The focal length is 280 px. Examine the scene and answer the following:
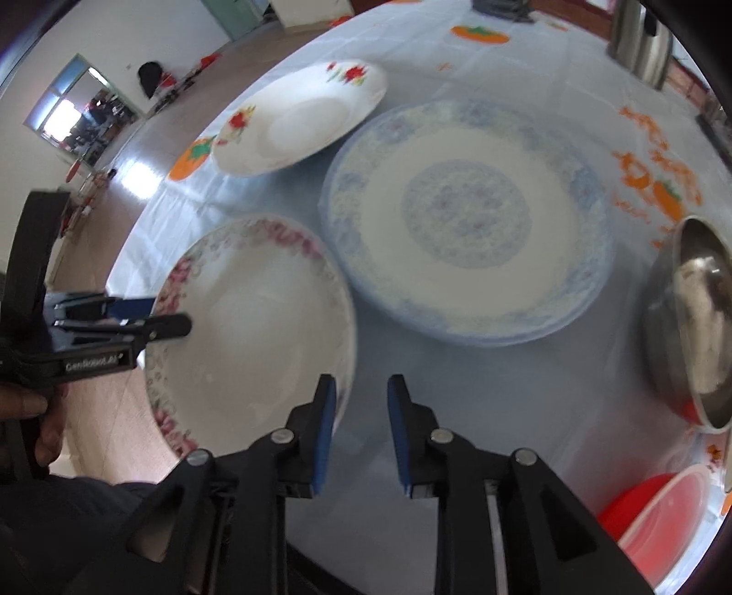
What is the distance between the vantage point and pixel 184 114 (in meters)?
2.247

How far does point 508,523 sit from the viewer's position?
0.168 ft

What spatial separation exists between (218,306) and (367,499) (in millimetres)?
164

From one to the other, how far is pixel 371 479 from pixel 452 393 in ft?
0.220

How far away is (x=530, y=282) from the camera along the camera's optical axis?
13.5 centimetres

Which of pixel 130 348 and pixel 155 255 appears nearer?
pixel 130 348

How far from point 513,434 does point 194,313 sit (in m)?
0.230

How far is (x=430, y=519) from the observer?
0.405 ft

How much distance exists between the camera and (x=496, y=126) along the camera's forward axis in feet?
0.497

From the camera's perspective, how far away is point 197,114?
2.077 metres

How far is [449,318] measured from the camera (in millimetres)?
134

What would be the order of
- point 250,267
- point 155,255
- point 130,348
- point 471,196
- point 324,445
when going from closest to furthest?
point 324,445, point 130,348, point 471,196, point 250,267, point 155,255

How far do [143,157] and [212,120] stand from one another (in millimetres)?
1355

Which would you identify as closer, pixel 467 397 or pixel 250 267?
pixel 467 397

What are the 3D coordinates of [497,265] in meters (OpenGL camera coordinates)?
(0.080, 0.027, -0.144)

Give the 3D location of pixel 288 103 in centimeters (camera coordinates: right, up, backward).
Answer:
(-7.6, 23.1, -23.8)

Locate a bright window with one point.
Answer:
(77, 109)

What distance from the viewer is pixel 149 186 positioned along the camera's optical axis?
6.329 feet
